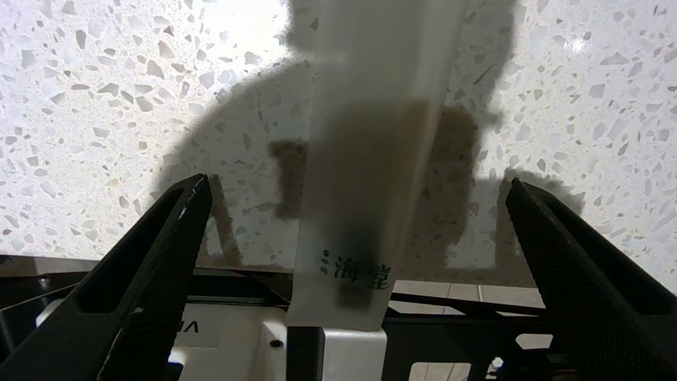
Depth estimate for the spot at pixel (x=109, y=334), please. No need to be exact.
7 centimeters
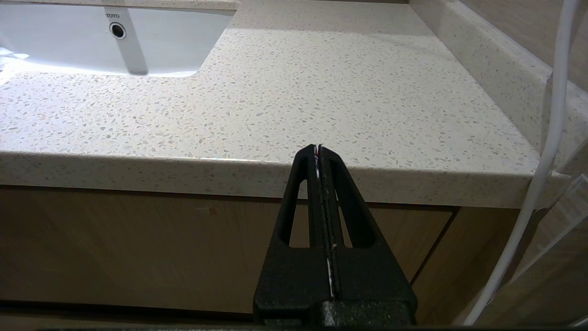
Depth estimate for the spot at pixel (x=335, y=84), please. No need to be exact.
31 centimeters
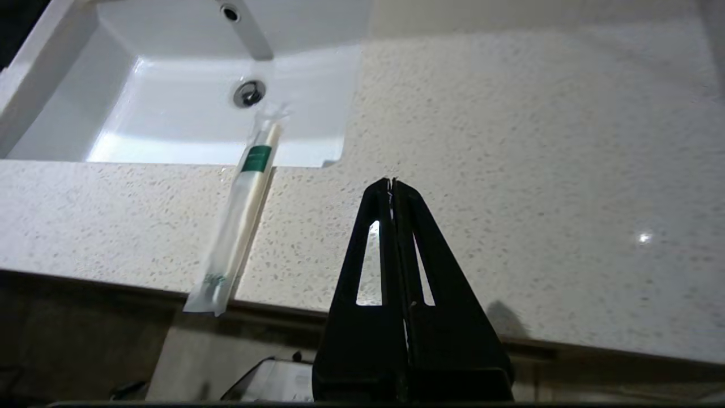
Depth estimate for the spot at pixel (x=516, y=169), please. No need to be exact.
30 centimeters
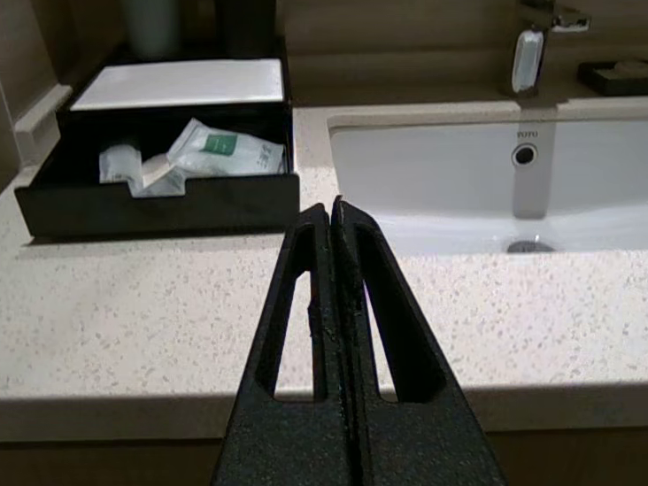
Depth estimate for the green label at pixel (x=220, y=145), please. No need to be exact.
50 centimeters
